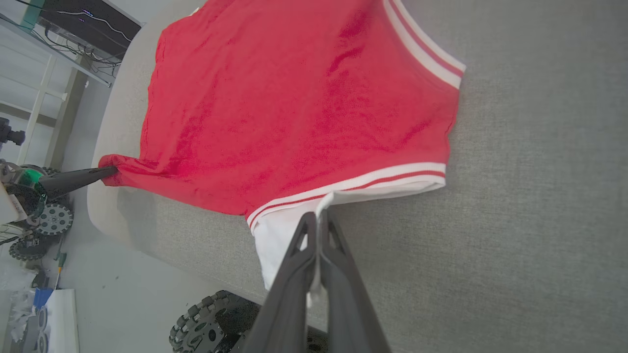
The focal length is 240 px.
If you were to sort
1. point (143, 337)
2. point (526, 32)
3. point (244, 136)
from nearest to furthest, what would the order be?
point (526, 32) → point (244, 136) → point (143, 337)

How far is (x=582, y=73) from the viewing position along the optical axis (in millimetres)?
123

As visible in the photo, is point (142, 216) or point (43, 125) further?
point (43, 125)

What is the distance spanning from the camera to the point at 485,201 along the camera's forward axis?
0.139 meters

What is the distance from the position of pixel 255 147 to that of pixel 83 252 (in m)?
1.607

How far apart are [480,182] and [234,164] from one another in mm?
210

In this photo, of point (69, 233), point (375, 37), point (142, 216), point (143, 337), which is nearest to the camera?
point (375, 37)

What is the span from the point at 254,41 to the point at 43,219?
1.832 metres

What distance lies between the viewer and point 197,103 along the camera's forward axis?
28.5 cm

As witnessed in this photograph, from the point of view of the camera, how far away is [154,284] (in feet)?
2.900

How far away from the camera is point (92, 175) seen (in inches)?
12.26

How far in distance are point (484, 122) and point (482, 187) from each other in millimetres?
39

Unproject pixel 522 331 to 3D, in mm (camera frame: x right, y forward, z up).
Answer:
(113, 125, -84)

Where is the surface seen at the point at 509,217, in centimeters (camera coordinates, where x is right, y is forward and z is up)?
(10.9, 13.3, -2.4)

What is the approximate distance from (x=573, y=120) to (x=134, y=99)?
557 millimetres

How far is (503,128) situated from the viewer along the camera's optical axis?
13.8cm

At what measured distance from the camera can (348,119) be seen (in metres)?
0.188

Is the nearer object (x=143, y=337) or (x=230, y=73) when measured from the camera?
(x=230, y=73)

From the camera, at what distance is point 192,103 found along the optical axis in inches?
11.49

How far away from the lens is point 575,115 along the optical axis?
0.403 feet

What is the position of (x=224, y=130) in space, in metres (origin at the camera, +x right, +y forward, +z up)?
(-0.097, 0.261, 0.049)

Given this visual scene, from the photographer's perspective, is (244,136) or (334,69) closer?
(334,69)

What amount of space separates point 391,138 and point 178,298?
92.3 centimetres
